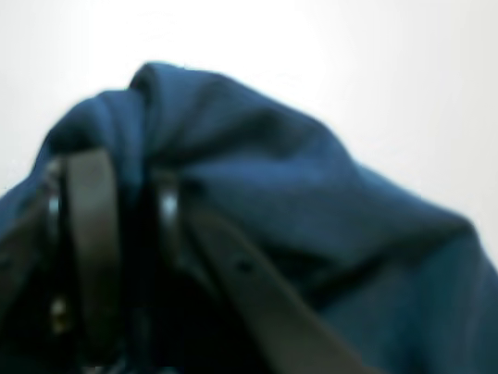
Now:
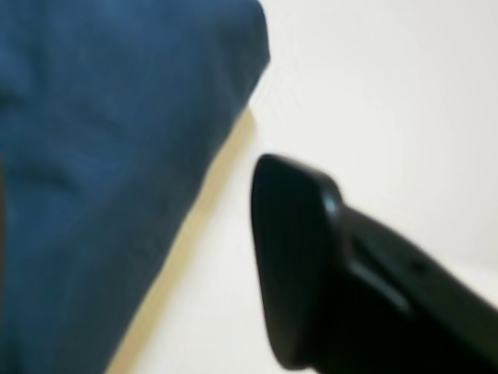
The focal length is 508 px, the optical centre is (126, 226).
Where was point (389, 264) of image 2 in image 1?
on the gripper
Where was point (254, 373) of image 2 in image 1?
out of view
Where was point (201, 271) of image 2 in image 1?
out of view
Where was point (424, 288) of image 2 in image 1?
on the gripper
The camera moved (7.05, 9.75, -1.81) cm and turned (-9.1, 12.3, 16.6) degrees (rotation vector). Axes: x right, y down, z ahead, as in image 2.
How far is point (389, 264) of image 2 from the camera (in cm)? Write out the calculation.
Match in image 1: it moves with the camera, so can't triangulate
Depth by eye: about 7.4 cm
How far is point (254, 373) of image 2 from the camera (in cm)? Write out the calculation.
Match in image 1: out of view, so can't triangulate
Depth by eye: about 22.2 cm
